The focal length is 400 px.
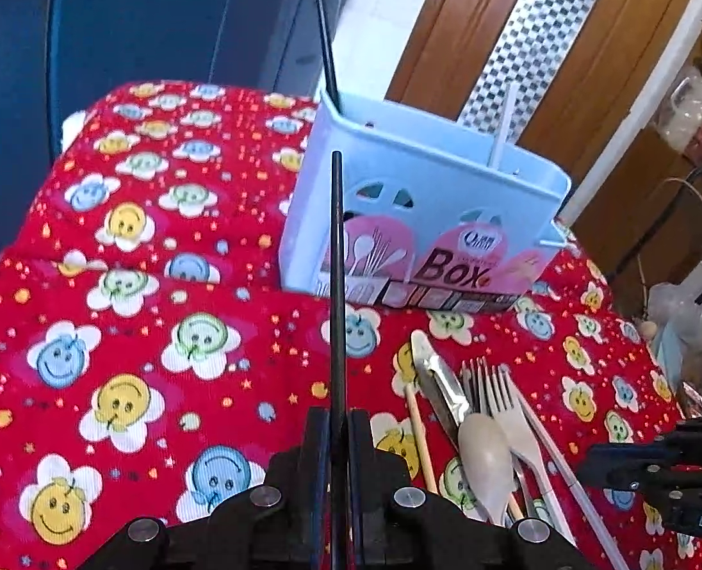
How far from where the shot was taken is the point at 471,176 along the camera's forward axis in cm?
19.3

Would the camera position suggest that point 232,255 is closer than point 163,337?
No

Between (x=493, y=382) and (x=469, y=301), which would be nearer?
(x=493, y=382)

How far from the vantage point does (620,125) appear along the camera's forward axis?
3.927ft

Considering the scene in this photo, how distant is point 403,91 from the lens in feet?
4.771

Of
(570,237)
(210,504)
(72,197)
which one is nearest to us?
(210,504)

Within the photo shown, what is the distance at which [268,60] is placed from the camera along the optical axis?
106.2 cm

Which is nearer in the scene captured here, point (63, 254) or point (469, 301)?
point (63, 254)

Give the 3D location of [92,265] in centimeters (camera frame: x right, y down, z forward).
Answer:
(-15.7, -1.5, 20.5)

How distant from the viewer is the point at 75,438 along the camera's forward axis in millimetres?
132

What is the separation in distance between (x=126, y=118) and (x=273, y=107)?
170 mm

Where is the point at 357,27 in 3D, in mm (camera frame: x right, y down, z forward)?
(33, -1035, 1342)

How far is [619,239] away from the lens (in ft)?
3.658

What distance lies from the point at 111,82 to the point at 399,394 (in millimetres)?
733

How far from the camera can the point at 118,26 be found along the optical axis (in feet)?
1.611

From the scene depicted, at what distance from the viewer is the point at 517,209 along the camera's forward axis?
0.702 feet

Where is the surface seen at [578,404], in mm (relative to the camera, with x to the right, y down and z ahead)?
(167, 84, 246)

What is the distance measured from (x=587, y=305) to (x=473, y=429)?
267 mm

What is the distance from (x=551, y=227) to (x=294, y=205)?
19.3 cm

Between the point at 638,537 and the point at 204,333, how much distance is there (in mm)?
311

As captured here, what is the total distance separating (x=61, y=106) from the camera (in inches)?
18.89

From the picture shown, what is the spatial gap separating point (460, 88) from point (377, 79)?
1.101ft

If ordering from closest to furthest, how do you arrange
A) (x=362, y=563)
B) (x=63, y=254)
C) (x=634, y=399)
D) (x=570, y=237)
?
(x=362, y=563) → (x=63, y=254) → (x=634, y=399) → (x=570, y=237)
